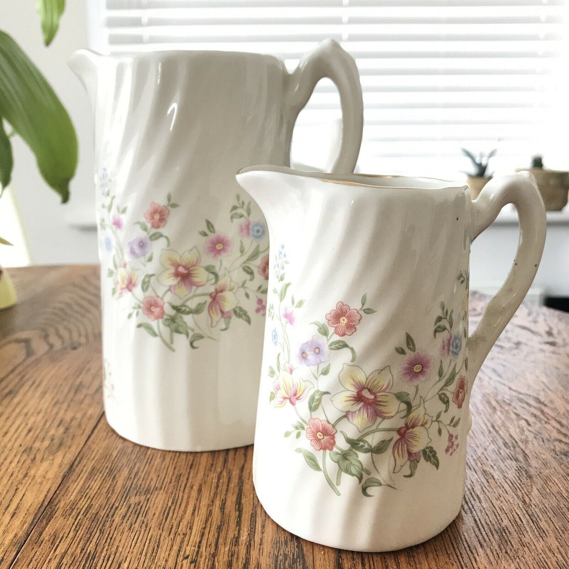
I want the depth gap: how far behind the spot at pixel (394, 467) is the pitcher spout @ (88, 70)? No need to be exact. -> Something like 62 mm.
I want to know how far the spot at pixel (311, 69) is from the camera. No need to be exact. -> Roughly 348 mm.
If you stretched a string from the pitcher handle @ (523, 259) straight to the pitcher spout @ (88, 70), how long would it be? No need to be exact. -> approx 186 mm
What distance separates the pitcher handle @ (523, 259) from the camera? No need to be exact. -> Looks like 319 mm.
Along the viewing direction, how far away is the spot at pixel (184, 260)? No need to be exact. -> The depth is 342 mm.
